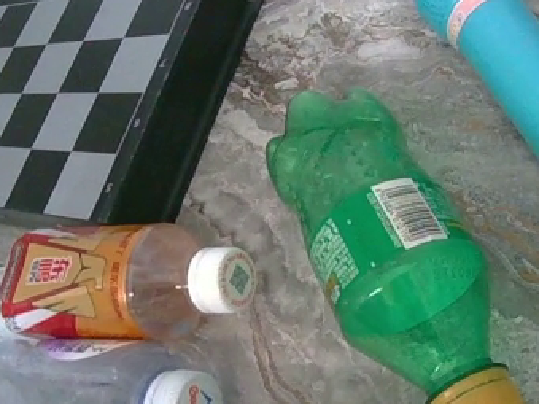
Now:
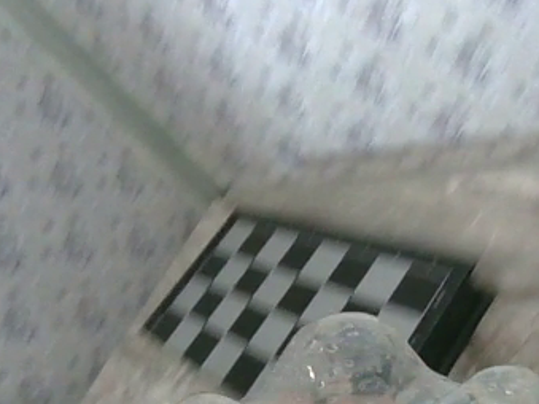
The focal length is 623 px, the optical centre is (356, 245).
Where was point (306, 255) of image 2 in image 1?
[19, 25]
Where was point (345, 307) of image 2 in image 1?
[76, 61]
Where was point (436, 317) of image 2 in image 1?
[183, 31]
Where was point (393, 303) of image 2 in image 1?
[132, 36]
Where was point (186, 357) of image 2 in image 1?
out of view
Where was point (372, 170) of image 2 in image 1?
out of view
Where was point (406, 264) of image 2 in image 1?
out of view
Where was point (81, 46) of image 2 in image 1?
out of view
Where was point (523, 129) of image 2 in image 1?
out of view
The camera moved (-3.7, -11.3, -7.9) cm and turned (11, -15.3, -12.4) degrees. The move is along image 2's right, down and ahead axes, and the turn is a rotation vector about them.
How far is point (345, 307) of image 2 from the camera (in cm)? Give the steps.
Match in image 1: (76, 61)
Lens distortion: small
Without the rotation = (76, 61) rotated by (-11, 15.3, 12.4) degrees = (293, 161)
Shift in y = 161 - 307 = -146 px
Pixels from centre = 161 - 245 = -84 px
Depth = (focal length * move down - pixels from centre * move ahead) / shift = (623 * (-11.3) - (-84) * (-7.9)) / (-146) = (-7039.9 - 663.6) / (-146) = -7703.5 / (-146) = 52.8 cm
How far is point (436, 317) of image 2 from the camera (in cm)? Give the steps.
Match in image 1: (183, 31)
Lens distortion: small
Without the rotation = (183, 31) rotated by (-11, 15.3, 12.4) degrees = (390, 150)
Shift in y = 150 - 317 = -167 px
Pixels from centre = 150 - 245 = -95 px
Depth = (focal length * move down - pixels from centre * move ahead) / shift = (623 * (-11.3) - (-95) * (-7.9)) / (-167) = (-7039.9 - 750.5) / (-167) = -7790.4 / (-167) = 46.6 cm
